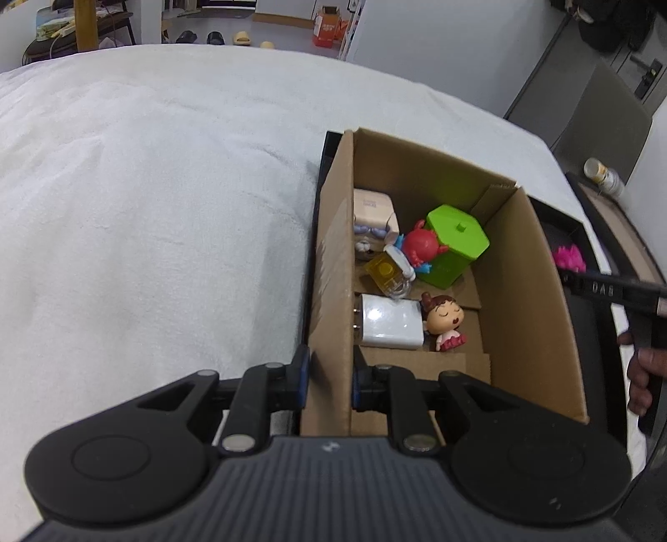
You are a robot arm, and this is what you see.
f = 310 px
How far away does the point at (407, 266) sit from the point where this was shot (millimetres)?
212
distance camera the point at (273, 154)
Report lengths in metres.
0.311
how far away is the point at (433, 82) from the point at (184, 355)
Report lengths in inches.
66.7
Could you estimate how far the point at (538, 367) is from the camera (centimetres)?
17.2
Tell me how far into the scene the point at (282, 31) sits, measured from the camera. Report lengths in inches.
69.0
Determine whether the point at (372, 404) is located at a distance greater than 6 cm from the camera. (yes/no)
yes
